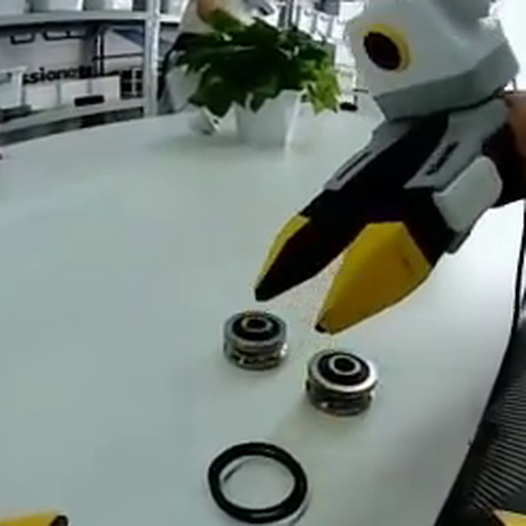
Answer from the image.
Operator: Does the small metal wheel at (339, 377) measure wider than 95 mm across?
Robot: No.
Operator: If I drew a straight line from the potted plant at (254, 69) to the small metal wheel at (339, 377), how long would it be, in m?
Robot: I get 0.789 m.
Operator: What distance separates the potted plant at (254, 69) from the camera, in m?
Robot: Depth: 0.823 m.
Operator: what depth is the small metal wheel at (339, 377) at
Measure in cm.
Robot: Approximately 25.6 cm.
